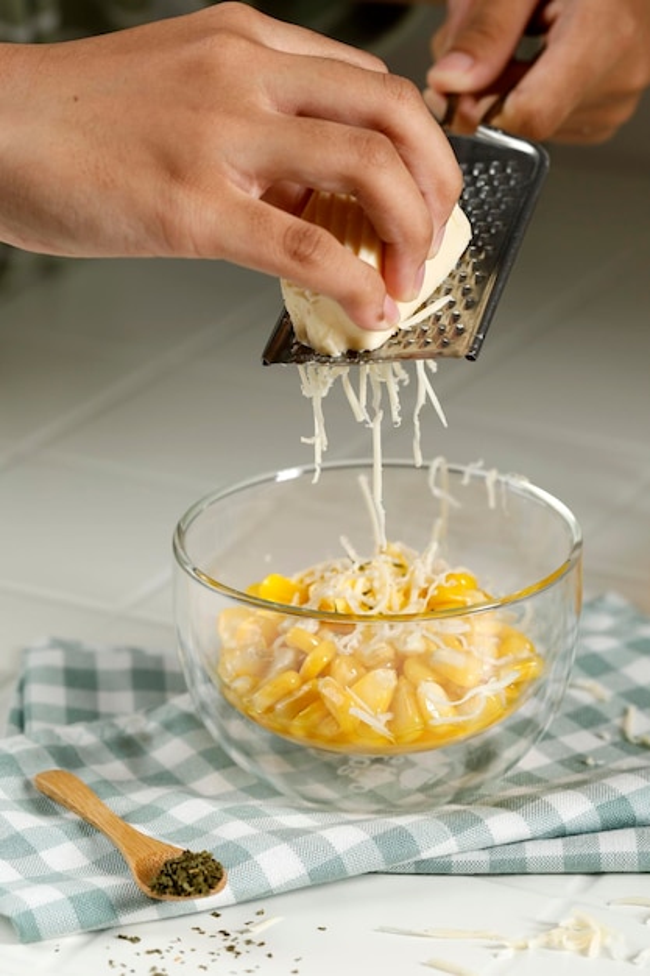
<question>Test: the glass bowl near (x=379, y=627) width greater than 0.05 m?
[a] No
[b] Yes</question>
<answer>b</answer>
